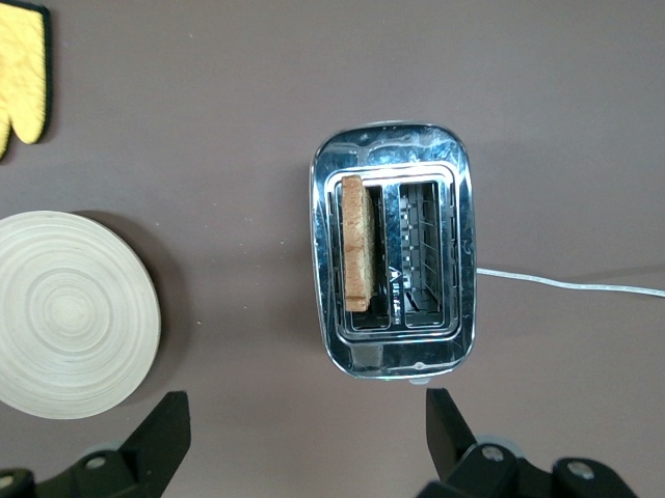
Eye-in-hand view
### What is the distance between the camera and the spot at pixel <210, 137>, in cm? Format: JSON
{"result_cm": 55.5}

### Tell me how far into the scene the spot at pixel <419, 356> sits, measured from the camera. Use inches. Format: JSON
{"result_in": 15.4}

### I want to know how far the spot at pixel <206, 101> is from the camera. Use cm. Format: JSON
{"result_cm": 55.0}

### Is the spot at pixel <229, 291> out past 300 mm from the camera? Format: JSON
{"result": true}

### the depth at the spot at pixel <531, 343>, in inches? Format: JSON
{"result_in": 22.3}

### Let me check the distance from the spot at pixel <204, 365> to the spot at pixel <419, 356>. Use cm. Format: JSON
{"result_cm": 35.4}

